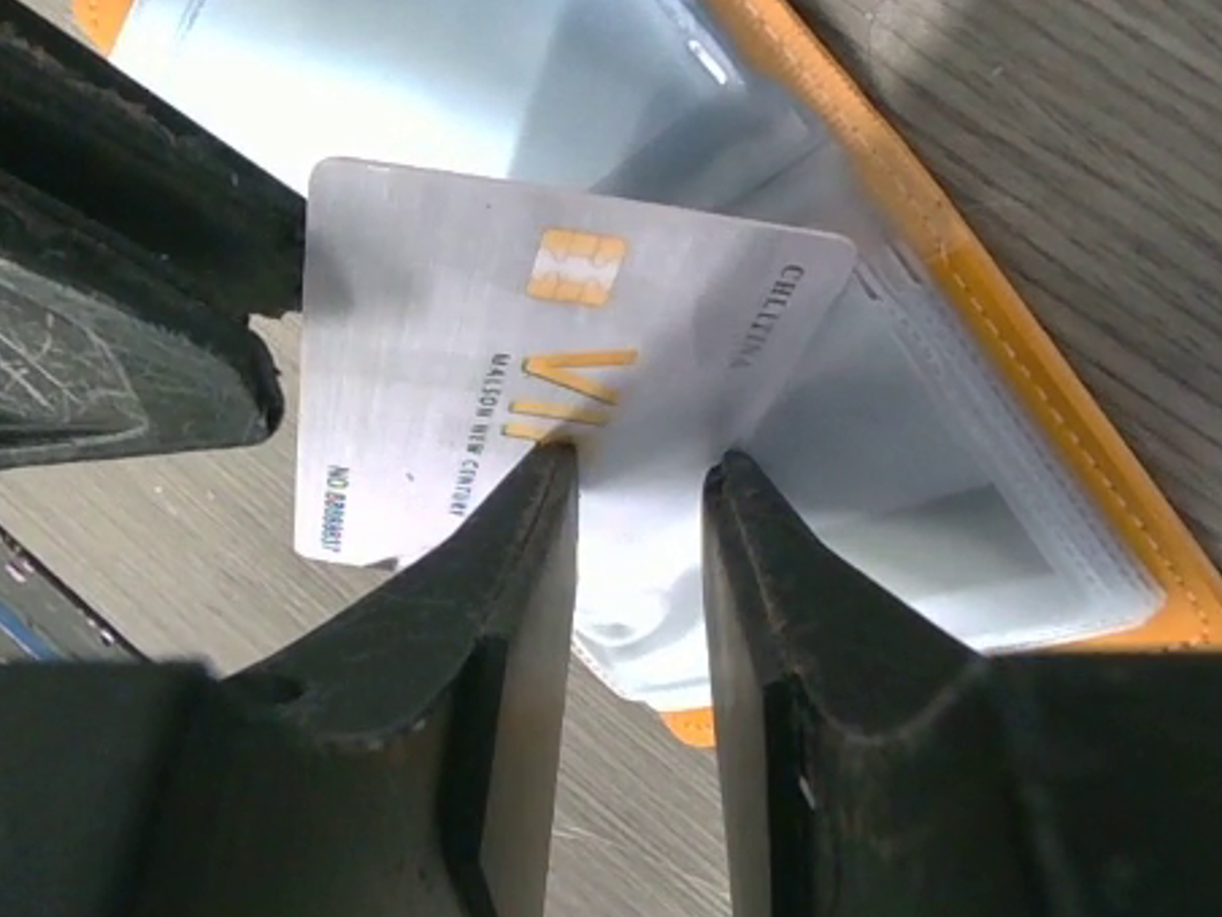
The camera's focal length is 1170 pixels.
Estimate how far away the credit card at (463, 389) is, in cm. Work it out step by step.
Actual size ≈ 5.0 cm
Edge pixels: (303, 363), (744, 436)
Size in the image = √((744 - 303)² + (436 - 363)²) = 447 px
Depth = focal length · actual size / size in the image = 1170 · 5.0 / 447 = 13.1 cm
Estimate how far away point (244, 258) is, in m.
0.117
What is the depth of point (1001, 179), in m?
0.118
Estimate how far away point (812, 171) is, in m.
0.124
